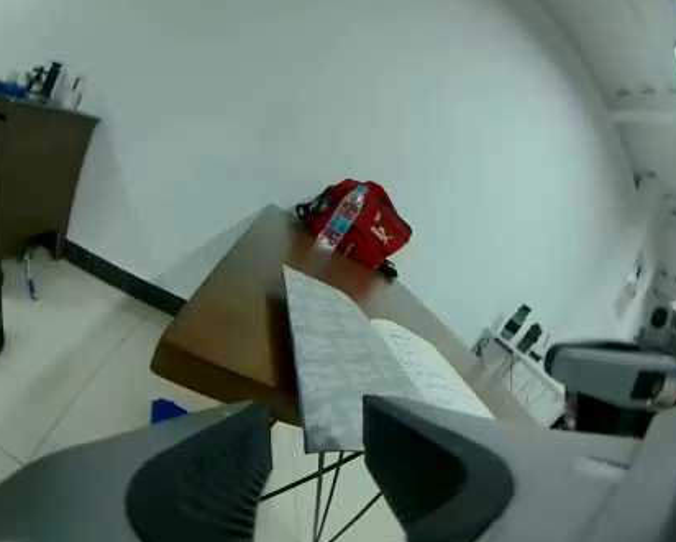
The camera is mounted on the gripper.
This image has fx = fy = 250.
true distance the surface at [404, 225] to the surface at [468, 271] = 596 mm
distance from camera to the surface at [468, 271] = 1301 mm
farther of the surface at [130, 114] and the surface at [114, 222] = the surface at [114, 222]
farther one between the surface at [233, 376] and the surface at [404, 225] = the surface at [404, 225]
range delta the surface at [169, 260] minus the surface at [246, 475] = 893 mm
